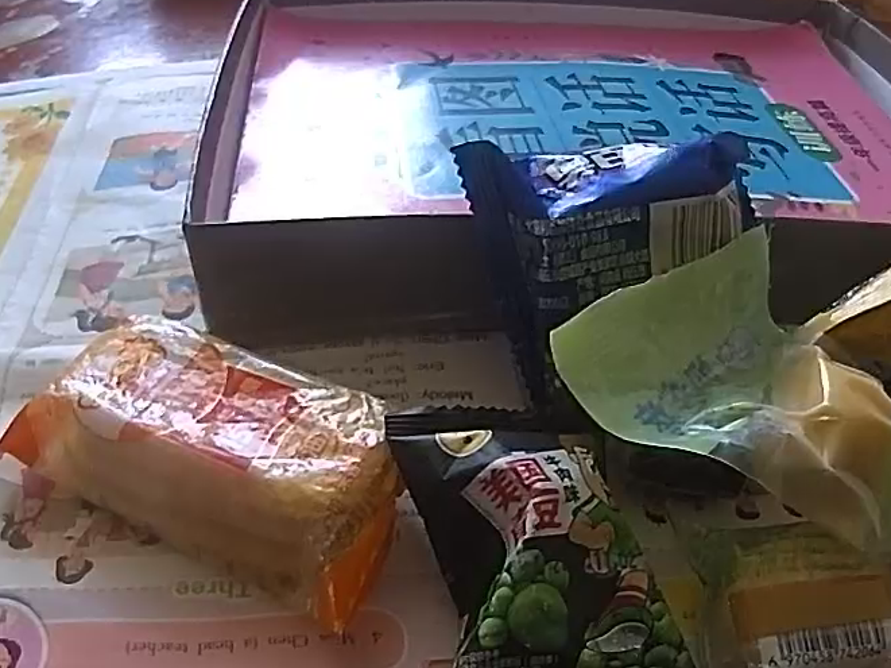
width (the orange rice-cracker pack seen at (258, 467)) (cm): 4.6
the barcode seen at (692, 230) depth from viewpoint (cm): 18.3
